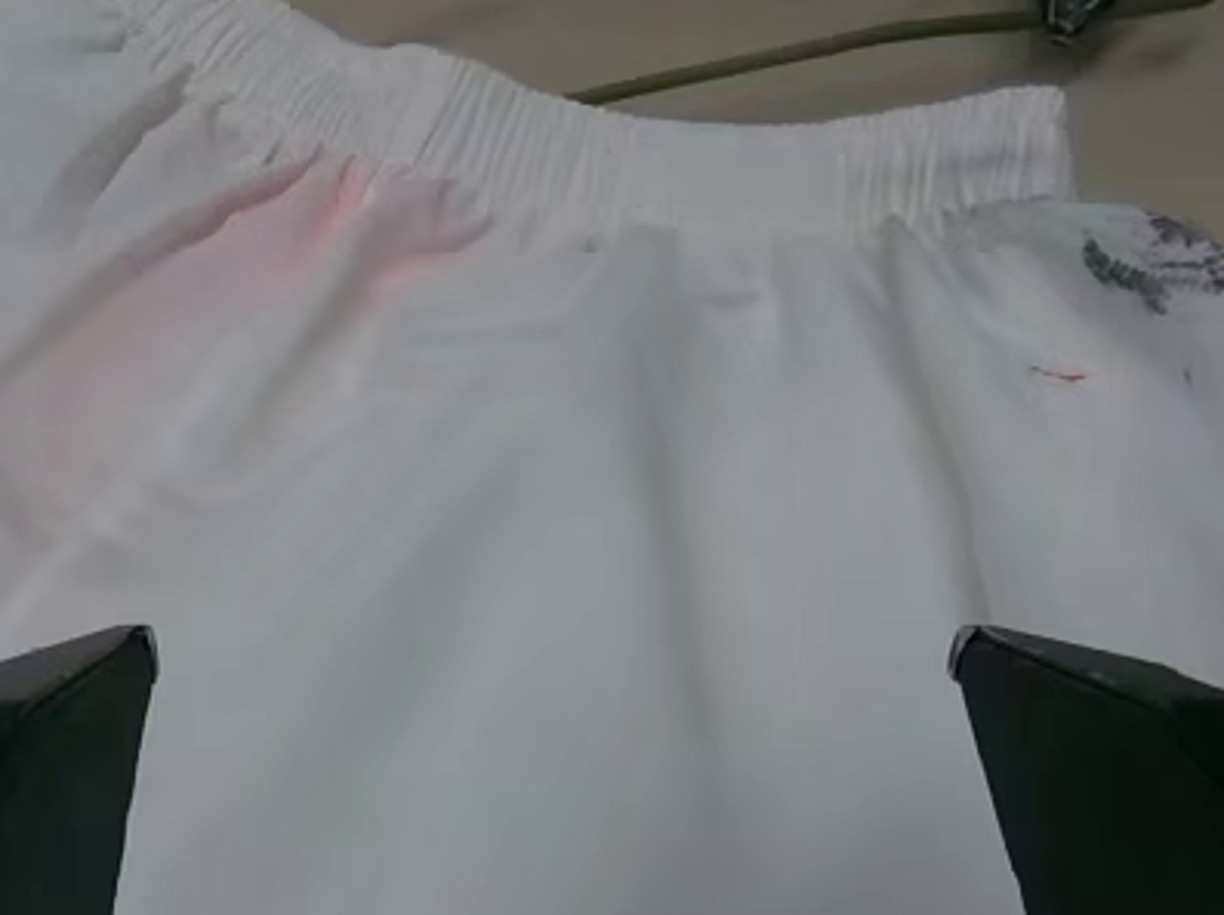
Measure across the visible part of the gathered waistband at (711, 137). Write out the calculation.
True size ≈ 20.8 cm
Edges: (146, 41), (1055, 196)
Apparent size = √((1055 − 146)² + (196 − 41)²) = 922 px
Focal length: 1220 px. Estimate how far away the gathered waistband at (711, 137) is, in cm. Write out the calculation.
Depth = focal length × true size / apparent size = 1220 × 20.8 / 922 = 27.5 cm
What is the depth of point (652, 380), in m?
0.227
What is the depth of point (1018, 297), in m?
0.218
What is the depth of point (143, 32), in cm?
29.6
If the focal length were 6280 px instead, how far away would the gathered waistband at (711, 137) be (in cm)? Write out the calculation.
Depth = focal length × true size / apparent size = 6280 × 20.8 / 922 = 141.7 cm
